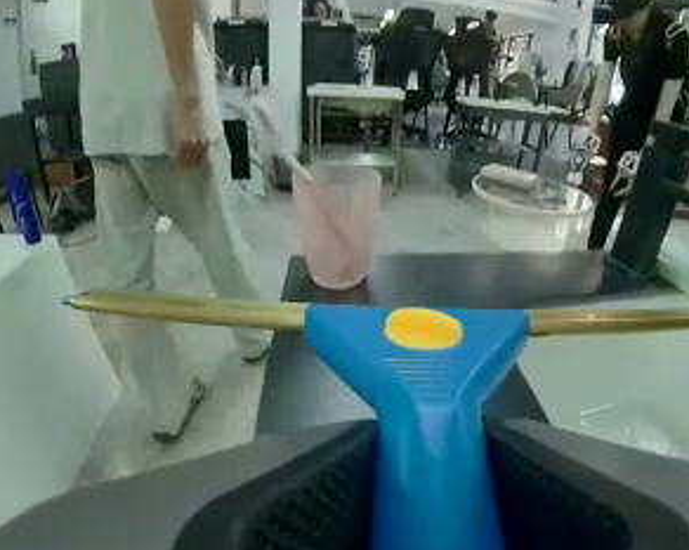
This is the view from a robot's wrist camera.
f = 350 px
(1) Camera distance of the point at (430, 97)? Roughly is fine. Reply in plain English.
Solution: Depth: 3.0 meters.
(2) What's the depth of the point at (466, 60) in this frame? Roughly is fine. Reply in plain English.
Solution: Roughly 2.8 meters from the viewpoint.
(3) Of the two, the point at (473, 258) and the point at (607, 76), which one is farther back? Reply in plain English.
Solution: The point at (607, 76) is the farther one.
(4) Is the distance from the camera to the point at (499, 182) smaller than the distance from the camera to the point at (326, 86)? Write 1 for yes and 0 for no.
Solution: 1
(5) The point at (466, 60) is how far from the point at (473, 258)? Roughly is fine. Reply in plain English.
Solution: I get 3.2 meters.
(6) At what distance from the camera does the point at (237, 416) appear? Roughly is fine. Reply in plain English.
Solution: I'd say 1.3 meters.
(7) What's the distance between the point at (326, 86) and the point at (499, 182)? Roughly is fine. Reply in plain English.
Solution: Close to 1.8 meters.
